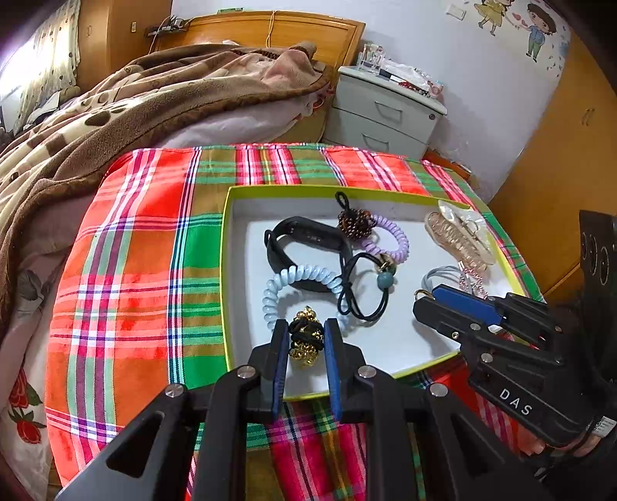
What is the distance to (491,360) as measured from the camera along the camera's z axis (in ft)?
0.264

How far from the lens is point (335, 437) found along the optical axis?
110 mm

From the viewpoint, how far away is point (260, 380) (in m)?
0.076

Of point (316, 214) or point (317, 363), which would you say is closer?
point (317, 363)

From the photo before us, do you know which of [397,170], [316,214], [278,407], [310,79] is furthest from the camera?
[310,79]

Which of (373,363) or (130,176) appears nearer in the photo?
(373,363)

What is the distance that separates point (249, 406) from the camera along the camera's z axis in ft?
0.211

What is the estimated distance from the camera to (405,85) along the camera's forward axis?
0.627 m

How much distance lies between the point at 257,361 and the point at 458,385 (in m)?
0.157

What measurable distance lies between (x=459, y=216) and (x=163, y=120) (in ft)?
1.560

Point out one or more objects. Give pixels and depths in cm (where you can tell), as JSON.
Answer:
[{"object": "pale grey two-drawer nightstand", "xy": [381, 115], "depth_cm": 68.5}, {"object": "brown fleece blanket", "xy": [115, 112]}, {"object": "orange wooden headboard", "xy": [278, 28]}]

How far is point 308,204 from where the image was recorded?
198 mm

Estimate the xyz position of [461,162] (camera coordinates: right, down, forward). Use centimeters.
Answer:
(80.7, -53.1, 95.0)

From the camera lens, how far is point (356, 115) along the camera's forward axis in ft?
2.346

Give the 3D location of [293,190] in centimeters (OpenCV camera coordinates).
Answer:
(-1.0, -6.1, 18.5)

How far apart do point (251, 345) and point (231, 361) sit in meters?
0.033

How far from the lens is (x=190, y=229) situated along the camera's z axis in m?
0.177

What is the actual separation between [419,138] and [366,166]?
62.6cm
